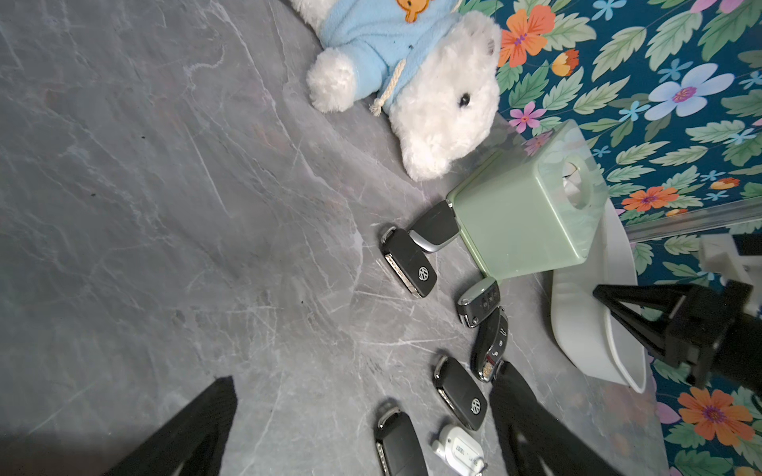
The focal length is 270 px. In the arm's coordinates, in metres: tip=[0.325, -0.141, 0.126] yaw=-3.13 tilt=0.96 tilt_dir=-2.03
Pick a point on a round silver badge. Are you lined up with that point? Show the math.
Round silver badge: at (476, 406)
Where the gripper would land, going straight down: (280, 367)
Offset right in the picture ≈ 0.181 m
Offset up in the picture ≈ -0.038 m
Picture right, in the arm's axes = (cos(yaw), sin(yaw)) = (cos(-3.13), sin(-3.13)) = (-1.000, -0.012)
Picture up, in the arm's axes = (-sin(yaw), cos(yaw)) = (0.012, -1.000)
Move = offset right × picture right + offset up × picture up = 0.181 × (-1.000, -0.012) + (-0.038) × (0.012, -1.000) = (-0.181, 0.036) m
Target = tip + move = (0.325, -0.141) + (-0.181, 0.036) = (0.144, -0.105) m
Length of the move = √((-0.181)² + 0.036²) = 0.185 m
Lined up (within 0.02 m)? 0.185 ≥ 0.02, so no
